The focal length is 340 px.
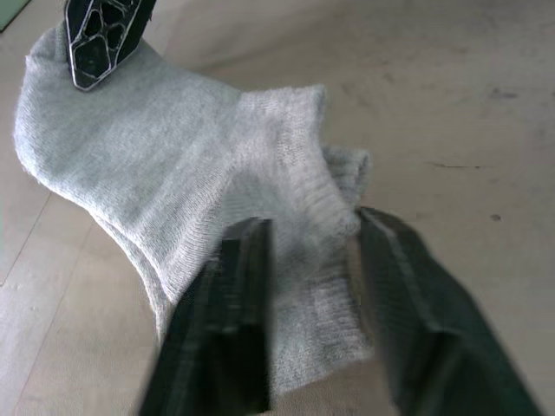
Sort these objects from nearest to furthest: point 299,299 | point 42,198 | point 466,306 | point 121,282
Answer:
point 466,306
point 299,299
point 121,282
point 42,198

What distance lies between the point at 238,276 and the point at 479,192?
80mm

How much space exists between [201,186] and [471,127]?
0.322 feet

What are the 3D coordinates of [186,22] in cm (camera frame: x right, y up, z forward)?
(-6.1, 12.4, 23.1)

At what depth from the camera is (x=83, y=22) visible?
0.141m

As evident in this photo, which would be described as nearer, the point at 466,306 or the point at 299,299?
the point at 466,306

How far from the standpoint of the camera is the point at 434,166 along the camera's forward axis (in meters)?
0.113

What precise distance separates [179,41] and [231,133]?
0.119 meters

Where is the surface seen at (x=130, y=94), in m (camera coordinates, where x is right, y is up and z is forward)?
(-0.067, 0.051, 0.158)

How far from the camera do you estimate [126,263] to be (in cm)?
13.3

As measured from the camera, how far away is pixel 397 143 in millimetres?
121

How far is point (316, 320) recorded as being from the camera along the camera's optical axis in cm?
9.6

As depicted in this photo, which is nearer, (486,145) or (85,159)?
(486,145)

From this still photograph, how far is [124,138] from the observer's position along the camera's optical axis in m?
0.150

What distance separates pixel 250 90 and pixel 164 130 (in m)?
0.048

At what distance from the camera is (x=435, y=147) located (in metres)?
0.117

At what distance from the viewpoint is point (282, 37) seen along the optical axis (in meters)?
0.185

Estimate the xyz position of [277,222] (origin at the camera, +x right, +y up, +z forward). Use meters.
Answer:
(0.000, -0.005, 0.107)

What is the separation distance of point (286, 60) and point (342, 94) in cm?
4.5

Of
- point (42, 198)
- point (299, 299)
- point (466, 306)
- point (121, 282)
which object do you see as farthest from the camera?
point (42, 198)

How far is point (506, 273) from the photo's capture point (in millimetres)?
89

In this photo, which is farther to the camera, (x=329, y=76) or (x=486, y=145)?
(x=329, y=76)

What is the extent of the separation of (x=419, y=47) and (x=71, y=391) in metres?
0.186
